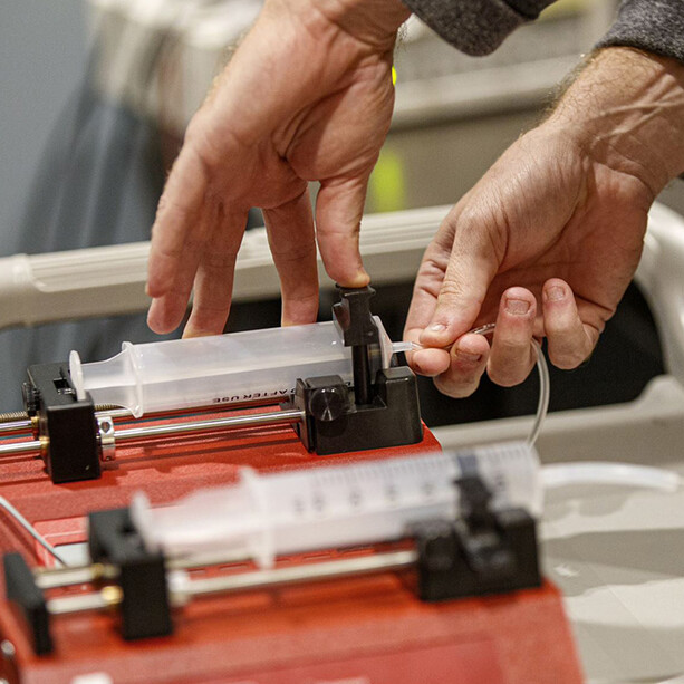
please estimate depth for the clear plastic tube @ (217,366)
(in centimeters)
89.6 centimeters.

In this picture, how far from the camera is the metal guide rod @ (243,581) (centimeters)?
68.0 centimeters.

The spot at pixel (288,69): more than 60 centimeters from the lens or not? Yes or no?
Yes.

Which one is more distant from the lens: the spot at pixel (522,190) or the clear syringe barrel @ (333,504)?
The spot at pixel (522,190).

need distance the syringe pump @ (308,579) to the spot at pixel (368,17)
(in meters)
0.348 meters.

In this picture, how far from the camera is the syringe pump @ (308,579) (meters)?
0.684 meters.

